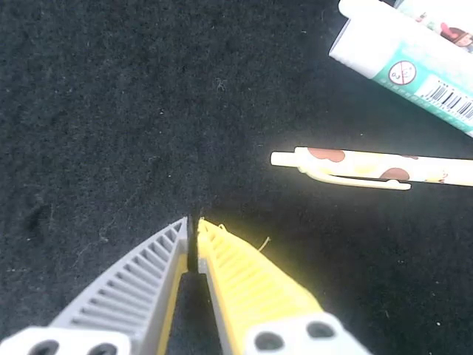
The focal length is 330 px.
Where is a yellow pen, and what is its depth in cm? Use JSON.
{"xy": [369, 167], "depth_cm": 13.9}
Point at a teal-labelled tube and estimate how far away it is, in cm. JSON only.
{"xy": [414, 62], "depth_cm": 13.6}
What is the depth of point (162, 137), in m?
0.15
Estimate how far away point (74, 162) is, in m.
0.14
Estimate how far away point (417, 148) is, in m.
0.15
